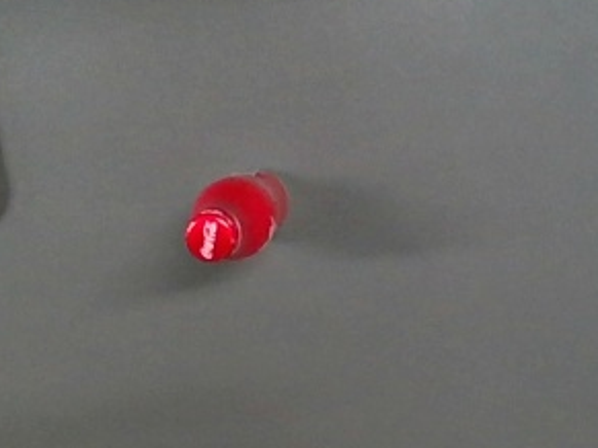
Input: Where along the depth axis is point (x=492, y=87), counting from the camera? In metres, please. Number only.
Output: 0.591
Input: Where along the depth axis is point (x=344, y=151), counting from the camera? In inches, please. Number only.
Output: 23.7
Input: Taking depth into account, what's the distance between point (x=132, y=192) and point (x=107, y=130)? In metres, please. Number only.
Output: 0.050
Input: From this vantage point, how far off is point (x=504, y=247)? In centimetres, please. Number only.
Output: 60.5
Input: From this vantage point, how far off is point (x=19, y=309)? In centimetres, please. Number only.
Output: 63.0
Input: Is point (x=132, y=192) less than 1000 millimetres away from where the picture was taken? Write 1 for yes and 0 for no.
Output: 1
